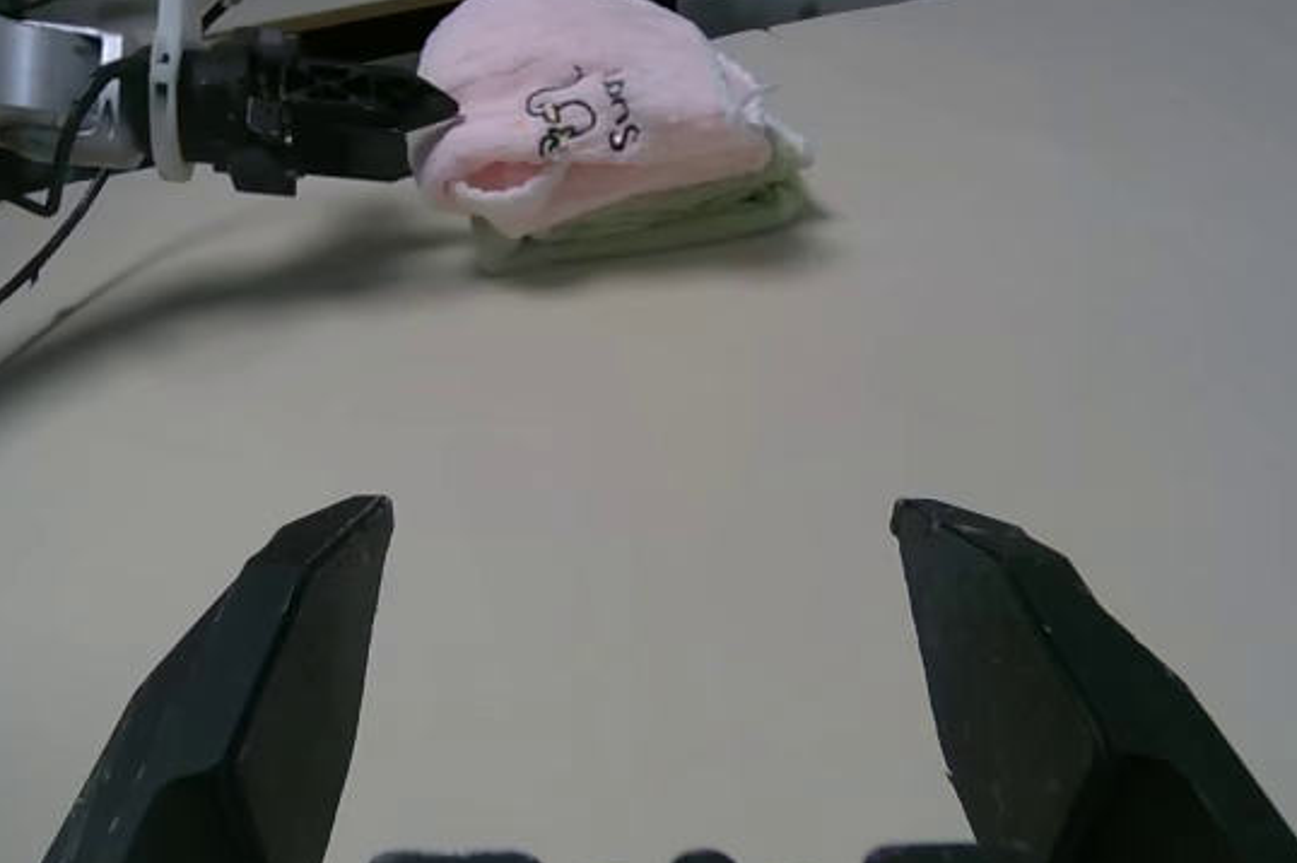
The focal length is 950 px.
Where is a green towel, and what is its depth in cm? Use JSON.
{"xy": [753, 203], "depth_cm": 48.7}
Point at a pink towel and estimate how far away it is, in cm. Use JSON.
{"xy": [596, 100], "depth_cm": 42.8}
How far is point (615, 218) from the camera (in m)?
0.472
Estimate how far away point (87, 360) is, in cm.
44.6
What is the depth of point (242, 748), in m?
0.080
